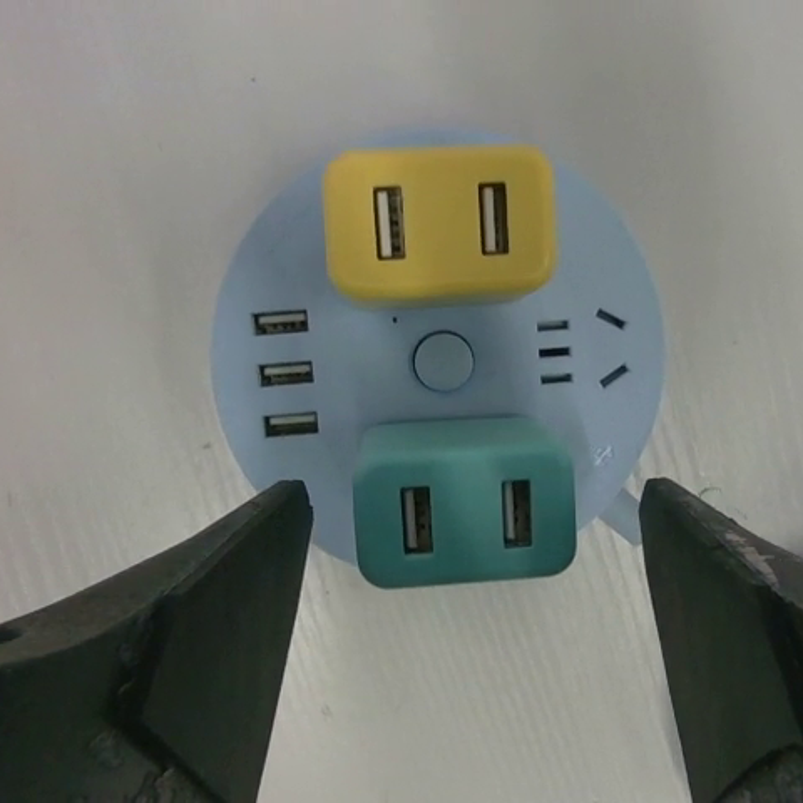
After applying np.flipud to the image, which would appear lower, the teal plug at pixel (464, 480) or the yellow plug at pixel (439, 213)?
the yellow plug
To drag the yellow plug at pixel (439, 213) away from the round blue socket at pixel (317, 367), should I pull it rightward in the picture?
yes
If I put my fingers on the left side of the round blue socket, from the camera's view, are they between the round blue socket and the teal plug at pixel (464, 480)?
no
